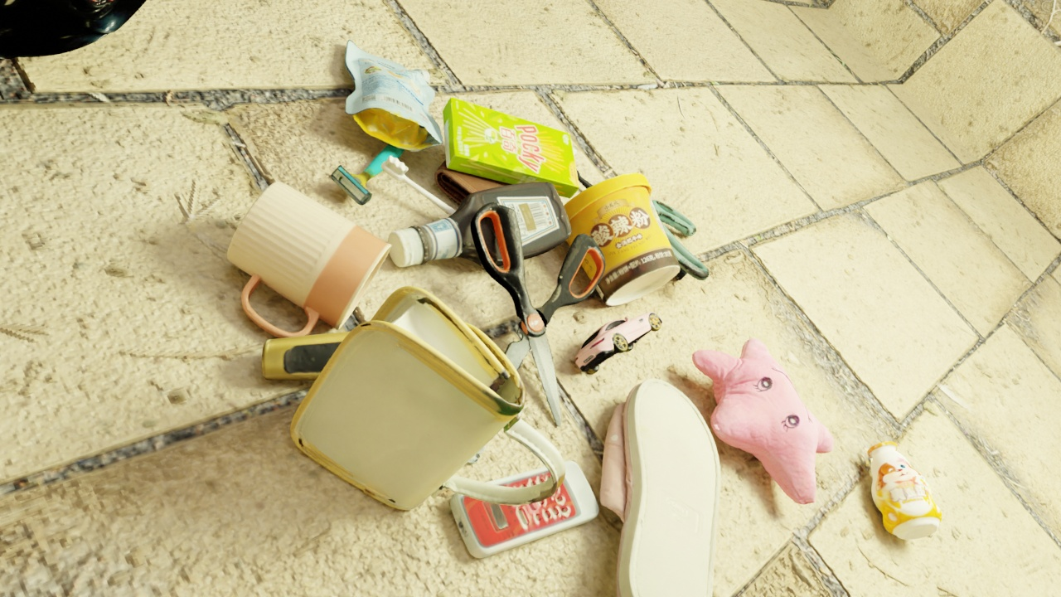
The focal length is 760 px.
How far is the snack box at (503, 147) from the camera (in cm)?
85.5
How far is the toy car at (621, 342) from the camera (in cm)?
79.6
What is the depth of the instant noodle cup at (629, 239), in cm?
85.9
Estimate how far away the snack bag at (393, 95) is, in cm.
85.7
